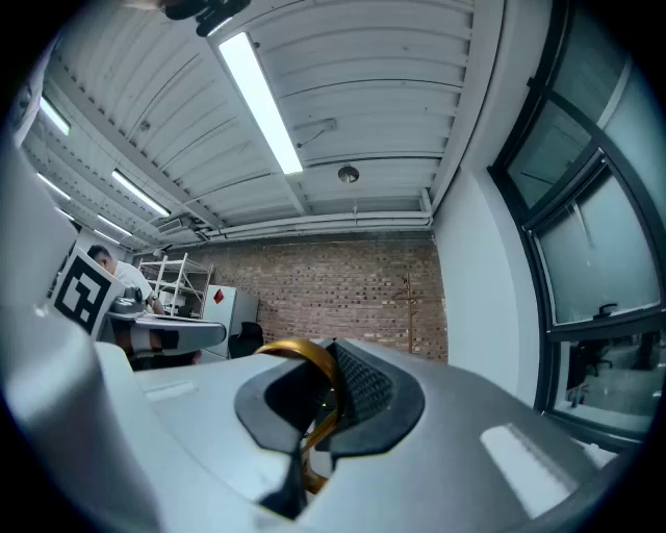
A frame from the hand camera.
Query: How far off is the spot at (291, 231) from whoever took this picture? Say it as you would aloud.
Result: two hundred thirty-two centimetres
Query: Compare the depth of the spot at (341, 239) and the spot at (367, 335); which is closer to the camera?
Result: the spot at (367, 335)
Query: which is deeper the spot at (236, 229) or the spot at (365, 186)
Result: the spot at (236, 229)
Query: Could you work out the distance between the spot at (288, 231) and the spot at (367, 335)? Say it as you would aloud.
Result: one hundred eighty-five centimetres
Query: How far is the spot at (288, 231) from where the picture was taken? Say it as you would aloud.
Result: two hundred thirty-two centimetres
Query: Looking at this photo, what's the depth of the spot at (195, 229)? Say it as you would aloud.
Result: two hundred fifty centimetres
